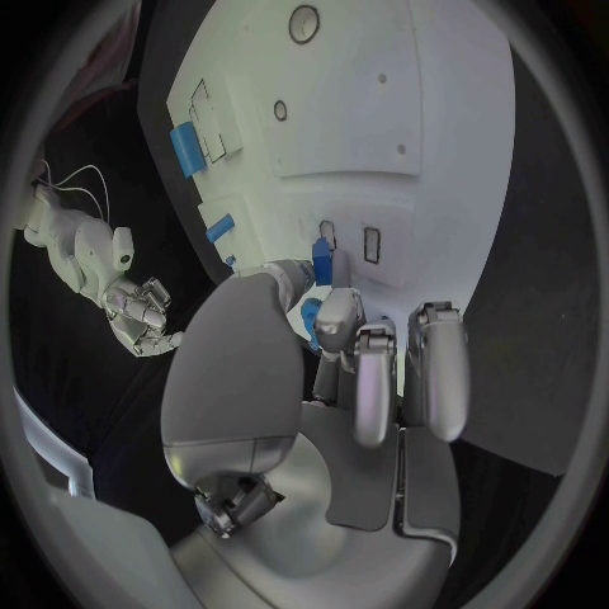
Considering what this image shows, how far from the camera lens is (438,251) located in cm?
9.3

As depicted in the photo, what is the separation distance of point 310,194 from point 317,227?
0.023 m

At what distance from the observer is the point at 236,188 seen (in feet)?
0.598

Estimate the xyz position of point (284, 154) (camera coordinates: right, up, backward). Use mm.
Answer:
(-17, 93, -113)

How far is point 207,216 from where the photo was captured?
25.1 cm

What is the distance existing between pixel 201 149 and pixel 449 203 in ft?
0.889

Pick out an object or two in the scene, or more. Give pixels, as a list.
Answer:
- board (381, 103)

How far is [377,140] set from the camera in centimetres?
7.4

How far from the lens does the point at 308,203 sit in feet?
0.434

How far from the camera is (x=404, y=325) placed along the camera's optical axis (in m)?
0.151

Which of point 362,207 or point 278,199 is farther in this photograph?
point 278,199

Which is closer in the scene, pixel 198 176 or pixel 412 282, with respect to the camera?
pixel 412 282

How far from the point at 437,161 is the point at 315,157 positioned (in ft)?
0.251

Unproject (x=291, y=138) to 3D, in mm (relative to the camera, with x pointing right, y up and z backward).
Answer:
(-11, 95, -102)

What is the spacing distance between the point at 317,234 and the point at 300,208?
23mm

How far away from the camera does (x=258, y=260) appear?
0.236m

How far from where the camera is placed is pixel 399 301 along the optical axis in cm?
13.9

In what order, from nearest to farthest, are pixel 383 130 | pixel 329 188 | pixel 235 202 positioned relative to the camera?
pixel 383 130, pixel 329 188, pixel 235 202
